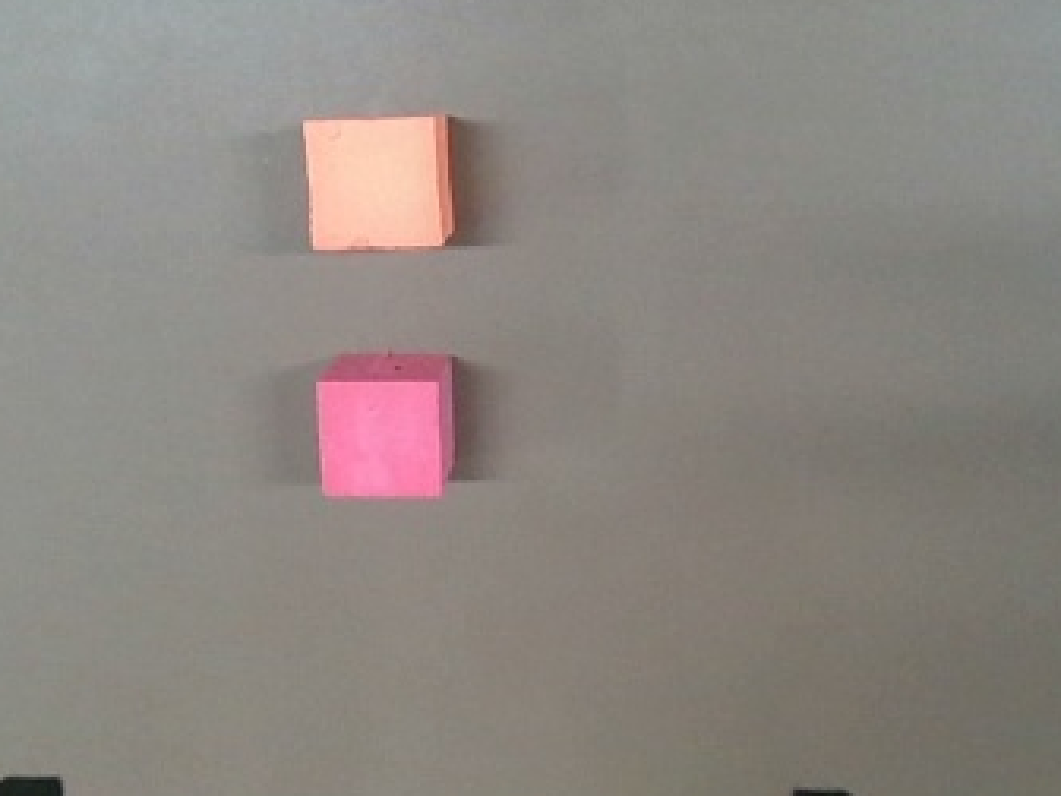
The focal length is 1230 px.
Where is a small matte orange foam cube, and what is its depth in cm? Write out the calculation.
Location: (380, 184)
Opposite edges: (310, 188), (449, 179)
Apparent size = sqrt((449 - 310)**2 + (188 - 179)**2) = 139 px
Physical size ~ 6.5 cm
Depth = focal length * physical size / apparent size = 1230 * 6.5 / 139 = 57.5 cm
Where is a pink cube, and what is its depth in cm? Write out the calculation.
Location: (386, 405)
Opposite edges: (320, 426), (453, 426)
Apparent size = 453 - 320 = 133 px
Physical size ~ 6.5 cm
Depth = focal length * physical size / apparent size = 1230 * 6.5 / 133 = 60.1 cm
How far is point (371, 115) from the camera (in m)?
0.619
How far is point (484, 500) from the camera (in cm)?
66.6
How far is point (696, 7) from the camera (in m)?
0.598
